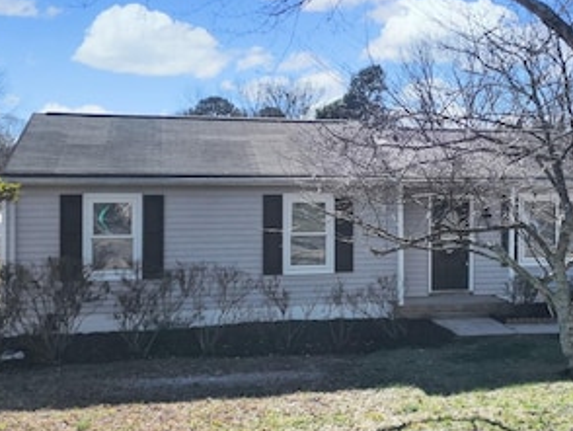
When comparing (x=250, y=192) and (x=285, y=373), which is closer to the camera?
(x=285, y=373)

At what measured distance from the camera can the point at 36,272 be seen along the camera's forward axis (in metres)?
11.6

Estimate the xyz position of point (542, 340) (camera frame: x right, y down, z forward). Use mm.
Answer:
(3717, 1822, 10311)

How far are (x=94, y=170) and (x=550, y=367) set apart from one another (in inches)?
297

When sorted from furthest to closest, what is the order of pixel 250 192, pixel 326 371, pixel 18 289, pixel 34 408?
1. pixel 250 192
2. pixel 18 289
3. pixel 326 371
4. pixel 34 408

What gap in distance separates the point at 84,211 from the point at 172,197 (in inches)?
51.8

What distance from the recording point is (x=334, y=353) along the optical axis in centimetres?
992

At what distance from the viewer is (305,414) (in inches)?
270

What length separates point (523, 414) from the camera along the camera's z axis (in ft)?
21.5

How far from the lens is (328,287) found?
12610 mm

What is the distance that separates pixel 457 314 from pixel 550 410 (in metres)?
6.02

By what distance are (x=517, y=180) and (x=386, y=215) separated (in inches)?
147

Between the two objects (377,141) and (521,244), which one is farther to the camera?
(521,244)

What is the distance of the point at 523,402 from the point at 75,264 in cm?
681

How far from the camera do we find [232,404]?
288 inches

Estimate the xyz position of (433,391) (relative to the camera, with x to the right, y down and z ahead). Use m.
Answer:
(1.54, 1.82, 7.57)

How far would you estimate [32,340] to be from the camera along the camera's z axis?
32.7 ft

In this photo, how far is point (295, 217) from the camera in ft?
41.9

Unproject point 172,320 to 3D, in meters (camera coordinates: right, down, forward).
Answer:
(-1.66, 1.58, 11.65)

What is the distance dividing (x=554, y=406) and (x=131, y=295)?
21.3 ft

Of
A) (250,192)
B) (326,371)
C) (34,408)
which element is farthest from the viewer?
(250,192)

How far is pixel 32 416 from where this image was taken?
7140 millimetres

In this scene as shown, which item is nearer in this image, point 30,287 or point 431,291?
point 30,287
